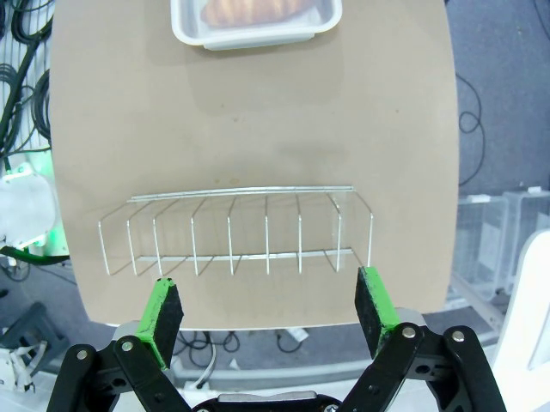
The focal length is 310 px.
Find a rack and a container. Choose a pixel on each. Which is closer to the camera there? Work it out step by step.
Rack: pixel (218, 232), depth ≈ 41.2 cm
Container: pixel (207, 23), depth ≈ 34.2 cm
Comparison: 34.2 < 41.2
Closer: container
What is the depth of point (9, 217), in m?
0.415
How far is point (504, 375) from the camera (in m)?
0.494
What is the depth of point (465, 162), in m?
1.248
